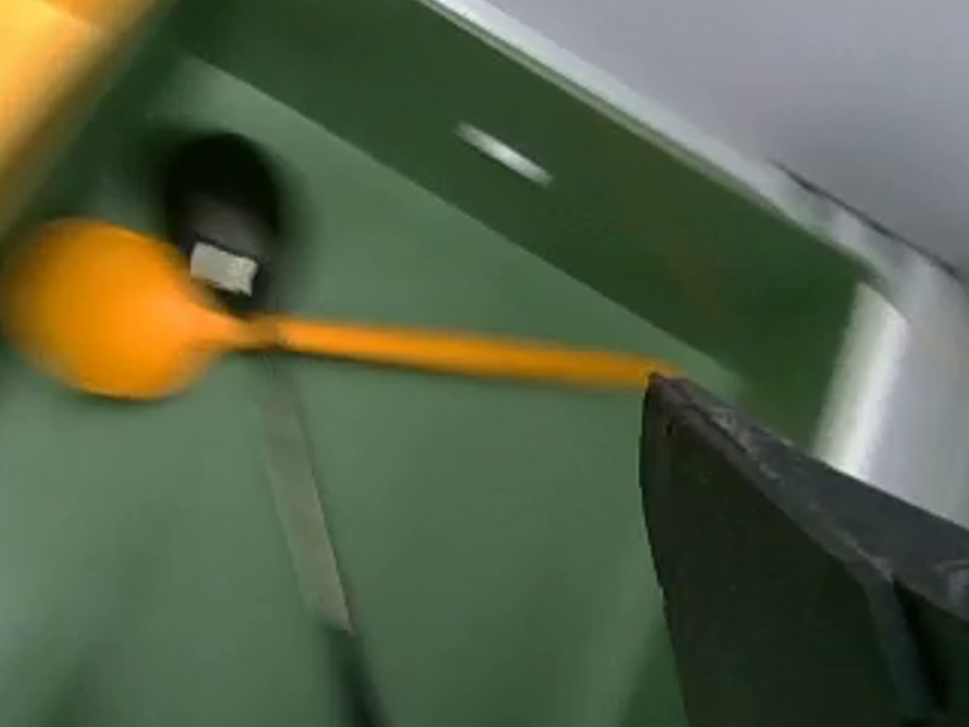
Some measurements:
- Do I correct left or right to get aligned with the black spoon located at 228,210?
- Left, as far as I can tell.
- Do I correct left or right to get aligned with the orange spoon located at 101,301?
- Left, as far as I can tell.
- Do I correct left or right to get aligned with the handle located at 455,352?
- Right, as far as I can tell.
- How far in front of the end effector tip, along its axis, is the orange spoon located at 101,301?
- Around 9.0 cm forward.
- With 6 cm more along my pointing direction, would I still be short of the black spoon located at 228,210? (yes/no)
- yes
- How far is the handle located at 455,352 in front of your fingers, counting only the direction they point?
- 9.5 cm from the fingertips.
